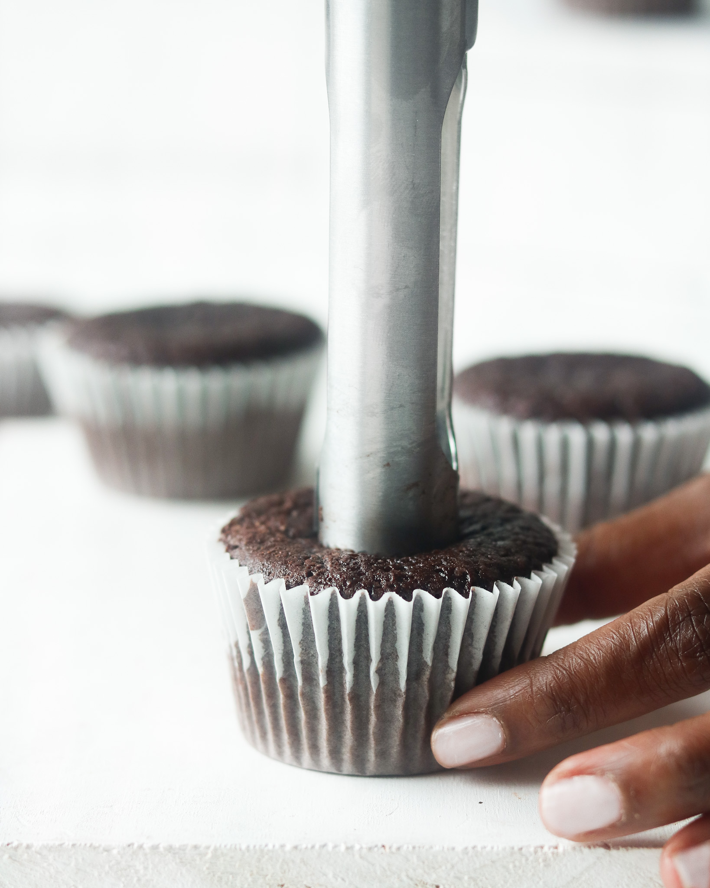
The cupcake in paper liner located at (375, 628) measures 6 centimetres across.
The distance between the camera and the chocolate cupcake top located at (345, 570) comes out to 26 centimetres.
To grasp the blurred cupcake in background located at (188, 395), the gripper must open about 7 centimetres.
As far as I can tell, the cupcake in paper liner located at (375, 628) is 26 centimetres from the camera.
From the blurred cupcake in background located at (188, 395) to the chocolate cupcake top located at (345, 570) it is 17 centimetres.
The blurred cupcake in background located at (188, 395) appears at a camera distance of 43 centimetres.
